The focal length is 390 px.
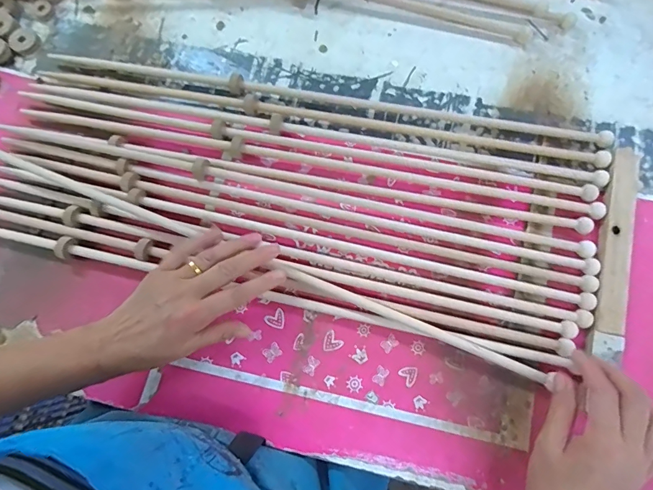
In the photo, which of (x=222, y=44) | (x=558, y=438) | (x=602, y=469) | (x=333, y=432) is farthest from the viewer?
(x=222, y=44)

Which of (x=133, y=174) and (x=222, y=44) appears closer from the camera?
(x=133, y=174)

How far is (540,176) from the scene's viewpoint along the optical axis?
1.435 feet

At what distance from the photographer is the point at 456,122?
465mm

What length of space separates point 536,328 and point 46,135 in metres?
0.610

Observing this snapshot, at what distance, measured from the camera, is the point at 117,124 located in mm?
489

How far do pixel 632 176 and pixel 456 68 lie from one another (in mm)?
241

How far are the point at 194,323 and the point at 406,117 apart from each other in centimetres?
33.6

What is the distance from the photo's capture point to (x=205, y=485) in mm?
267

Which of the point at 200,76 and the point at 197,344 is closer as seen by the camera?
the point at 197,344

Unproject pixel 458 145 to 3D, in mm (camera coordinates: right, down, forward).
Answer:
(160, -120, 458)

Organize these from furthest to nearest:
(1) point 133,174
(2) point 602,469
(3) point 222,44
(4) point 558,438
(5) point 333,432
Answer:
1. (3) point 222,44
2. (1) point 133,174
3. (5) point 333,432
4. (4) point 558,438
5. (2) point 602,469

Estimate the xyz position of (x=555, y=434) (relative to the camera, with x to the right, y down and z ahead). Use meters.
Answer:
(0.200, 0.165, 0.323)

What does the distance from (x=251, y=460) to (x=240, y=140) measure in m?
0.338

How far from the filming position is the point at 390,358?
41.1 centimetres

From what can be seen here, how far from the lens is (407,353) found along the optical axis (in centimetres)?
41.0

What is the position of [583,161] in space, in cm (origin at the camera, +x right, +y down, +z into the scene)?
(30.5, -9.8, 43.7)

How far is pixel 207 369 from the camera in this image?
1.394 ft

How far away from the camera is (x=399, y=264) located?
0.432m

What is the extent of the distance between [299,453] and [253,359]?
107mm

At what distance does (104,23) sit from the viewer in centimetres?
53.6

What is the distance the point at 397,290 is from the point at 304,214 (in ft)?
0.454

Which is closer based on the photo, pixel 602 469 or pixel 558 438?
pixel 602 469
